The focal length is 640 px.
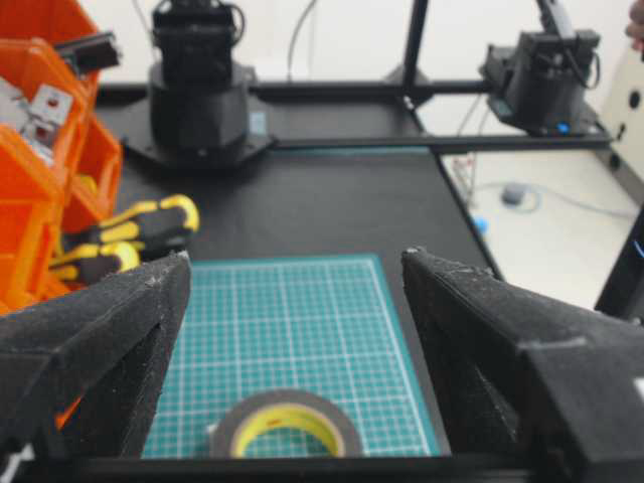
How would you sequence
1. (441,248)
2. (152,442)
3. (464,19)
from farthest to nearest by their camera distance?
(464,19)
(441,248)
(152,442)

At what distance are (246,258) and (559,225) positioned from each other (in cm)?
159.7

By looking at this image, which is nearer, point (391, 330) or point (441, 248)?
point (391, 330)

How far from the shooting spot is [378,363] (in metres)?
0.587

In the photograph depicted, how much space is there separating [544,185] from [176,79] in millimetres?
1715

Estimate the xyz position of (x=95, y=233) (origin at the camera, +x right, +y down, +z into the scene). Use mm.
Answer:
(-144, -2, 431)

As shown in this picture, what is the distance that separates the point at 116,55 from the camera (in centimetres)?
43.4

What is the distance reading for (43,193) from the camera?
0.332 meters

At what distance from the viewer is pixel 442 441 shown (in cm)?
52.9

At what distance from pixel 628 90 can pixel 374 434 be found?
2.158 meters

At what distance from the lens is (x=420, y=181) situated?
81.8 centimetres

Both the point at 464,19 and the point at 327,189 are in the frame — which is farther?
the point at 464,19

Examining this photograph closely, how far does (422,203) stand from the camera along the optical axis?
783mm

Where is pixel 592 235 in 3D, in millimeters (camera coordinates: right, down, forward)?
(888, -4, 2008)

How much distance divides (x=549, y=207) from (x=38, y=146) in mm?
1964

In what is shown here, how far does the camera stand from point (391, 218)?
0.755 metres

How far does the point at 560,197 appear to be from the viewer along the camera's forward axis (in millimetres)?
2149

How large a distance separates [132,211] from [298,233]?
0.305m

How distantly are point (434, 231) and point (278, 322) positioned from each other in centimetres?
23.2

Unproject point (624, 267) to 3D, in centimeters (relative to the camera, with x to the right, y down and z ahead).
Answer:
(22.7, 2.2, 46.1)

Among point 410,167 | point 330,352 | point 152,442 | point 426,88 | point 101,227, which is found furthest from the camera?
point 426,88

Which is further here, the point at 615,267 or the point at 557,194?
the point at 557,194

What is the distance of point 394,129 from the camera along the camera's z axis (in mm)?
918
